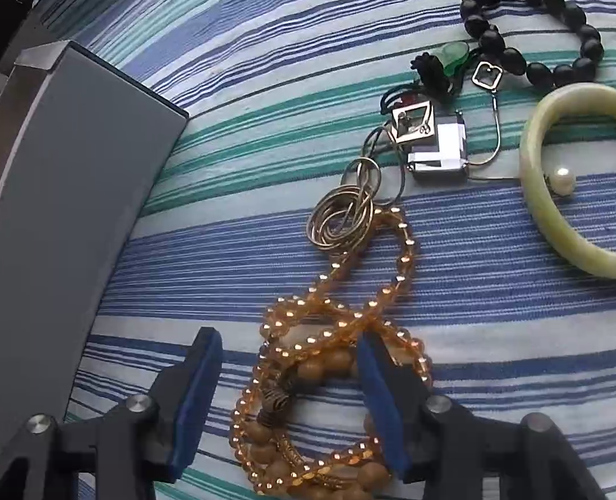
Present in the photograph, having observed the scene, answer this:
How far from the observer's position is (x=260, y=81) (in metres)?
0.193

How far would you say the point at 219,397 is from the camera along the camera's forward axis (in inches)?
6.48

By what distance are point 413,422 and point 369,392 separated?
27mm

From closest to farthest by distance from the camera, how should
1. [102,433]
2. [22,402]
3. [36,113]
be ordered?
[102,433], [36,113], [22,402]

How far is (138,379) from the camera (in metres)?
0.195

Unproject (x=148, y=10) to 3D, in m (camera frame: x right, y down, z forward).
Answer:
(-0.182, -0.279, 0.309)

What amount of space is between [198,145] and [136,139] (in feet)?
0.133

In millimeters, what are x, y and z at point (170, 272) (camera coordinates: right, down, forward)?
(-81, 14, 197)

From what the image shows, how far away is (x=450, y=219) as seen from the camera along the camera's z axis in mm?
131

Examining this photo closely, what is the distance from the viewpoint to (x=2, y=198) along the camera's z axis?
13.9 centimetres

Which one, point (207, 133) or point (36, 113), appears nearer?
point (36, 113)

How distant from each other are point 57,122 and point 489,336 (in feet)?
0.751

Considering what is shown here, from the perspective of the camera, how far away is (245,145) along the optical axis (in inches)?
7.40

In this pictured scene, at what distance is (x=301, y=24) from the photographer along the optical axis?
188 millimetres

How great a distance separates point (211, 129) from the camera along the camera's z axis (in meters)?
0.204

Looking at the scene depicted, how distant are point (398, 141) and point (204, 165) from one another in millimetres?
117

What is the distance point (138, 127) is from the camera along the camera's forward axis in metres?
0.190

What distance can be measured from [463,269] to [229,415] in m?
0.128

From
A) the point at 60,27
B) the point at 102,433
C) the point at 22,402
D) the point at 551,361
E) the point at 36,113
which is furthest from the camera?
the point at 60,27

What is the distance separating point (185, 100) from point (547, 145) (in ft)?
0.740

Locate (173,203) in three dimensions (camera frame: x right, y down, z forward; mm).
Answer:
(-83, -28, 207)
